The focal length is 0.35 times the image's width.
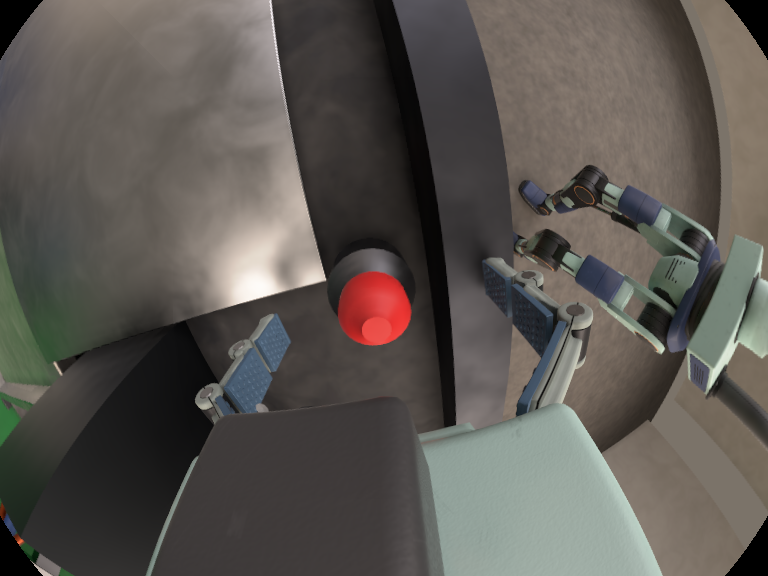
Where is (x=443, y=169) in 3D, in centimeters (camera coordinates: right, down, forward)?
(3.5, -6.9, 14.4)

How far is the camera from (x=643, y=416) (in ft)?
7.60

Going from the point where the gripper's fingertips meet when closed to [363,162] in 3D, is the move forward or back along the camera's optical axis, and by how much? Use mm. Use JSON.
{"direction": "forward", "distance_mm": 21}

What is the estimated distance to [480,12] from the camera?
2.331 ft

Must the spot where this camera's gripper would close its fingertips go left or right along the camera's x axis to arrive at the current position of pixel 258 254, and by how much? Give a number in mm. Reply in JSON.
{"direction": "left", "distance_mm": 97}

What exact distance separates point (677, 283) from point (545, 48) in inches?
49.68

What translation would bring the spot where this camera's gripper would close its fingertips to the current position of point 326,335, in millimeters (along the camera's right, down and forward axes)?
(-51, 34, 74)

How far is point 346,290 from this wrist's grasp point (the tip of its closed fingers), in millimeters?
26

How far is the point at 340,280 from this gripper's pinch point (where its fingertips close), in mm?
32

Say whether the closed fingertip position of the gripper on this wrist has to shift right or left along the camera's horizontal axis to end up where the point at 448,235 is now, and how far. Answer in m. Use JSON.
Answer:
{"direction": "right", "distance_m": 0.042}

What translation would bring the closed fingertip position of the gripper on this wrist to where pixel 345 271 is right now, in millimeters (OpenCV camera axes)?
(-23, -21, 6)

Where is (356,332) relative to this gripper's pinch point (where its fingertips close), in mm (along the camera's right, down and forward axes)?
(-13, 15, -22)

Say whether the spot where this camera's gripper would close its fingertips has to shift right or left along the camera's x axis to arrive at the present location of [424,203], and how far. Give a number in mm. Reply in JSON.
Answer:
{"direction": "right", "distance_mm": 31}

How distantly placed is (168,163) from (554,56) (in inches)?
63.47

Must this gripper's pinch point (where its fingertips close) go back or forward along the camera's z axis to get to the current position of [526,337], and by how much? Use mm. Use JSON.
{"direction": "back", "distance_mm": 54}

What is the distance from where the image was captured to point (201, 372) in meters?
0.23

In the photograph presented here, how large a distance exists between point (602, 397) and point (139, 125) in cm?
303.0

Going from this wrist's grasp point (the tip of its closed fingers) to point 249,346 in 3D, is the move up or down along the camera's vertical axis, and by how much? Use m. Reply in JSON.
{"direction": "down", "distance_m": 0.023}

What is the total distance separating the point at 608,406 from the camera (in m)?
1.89

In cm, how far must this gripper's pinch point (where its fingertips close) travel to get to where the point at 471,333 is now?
7.2
